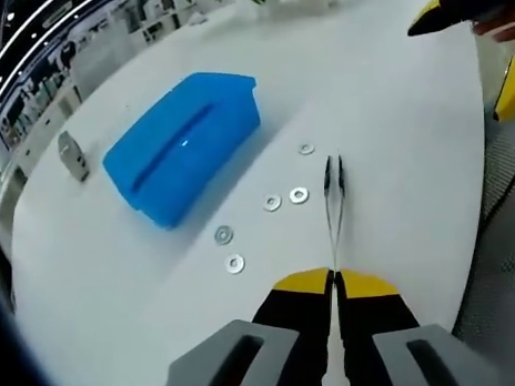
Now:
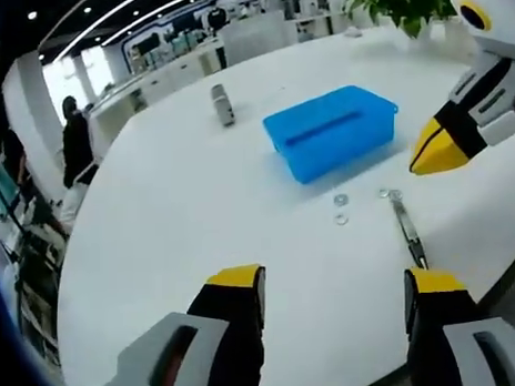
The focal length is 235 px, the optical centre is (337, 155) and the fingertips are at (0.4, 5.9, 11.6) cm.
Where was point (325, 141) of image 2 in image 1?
[180, 158]
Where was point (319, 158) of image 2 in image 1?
[179, 184]
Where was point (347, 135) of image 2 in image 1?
[206, 139]
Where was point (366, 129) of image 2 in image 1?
[226, 120]
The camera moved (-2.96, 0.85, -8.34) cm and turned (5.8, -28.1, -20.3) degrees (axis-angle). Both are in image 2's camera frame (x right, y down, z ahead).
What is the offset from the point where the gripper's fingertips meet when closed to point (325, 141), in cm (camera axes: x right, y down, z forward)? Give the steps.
Same point in image 1: (180, 158)
Lens distortion: too large to triangulate
Estimated depth ≈ 27.7 cm
Right of the camera = (x − centre x) × depth / focal length = (325 − 337) × 27.7 / 235 = -1.4 cm
Down from the camera = (y − centre y) × depth / focal length = (141 − 155) × 27.7 / 235 = -1.7 cm
Offset = (right, down, depth) − fingertips = (-1.4, -1.7, 27.7) − (0.4, 5.9, 11.6) = (-1.8, -7.6, 16.1) cm
Between the fingers? no
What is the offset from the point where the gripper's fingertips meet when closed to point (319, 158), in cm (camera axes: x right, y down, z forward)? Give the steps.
Same point in image 1: (179, 184)
Lens distortion: too large to triangulate
Estimated depth ≈ 28.4 cm
Right of the camera = (x − centre x) × depth / focal length = (319 − 337) × 28.4 / 235 = -2.2 cm
Down from the camera = (y − centre y) × depth / focal length = (158 − 155) × 28.4 / 235 = 0.4 cm
Offset = (right, down, depth) − fingertips = (-2.2, 0.4, 28.4) − (0.4, 5.9, 11.6) = (-2.6, -5.5, 16.8) cm
Between the fingers? no
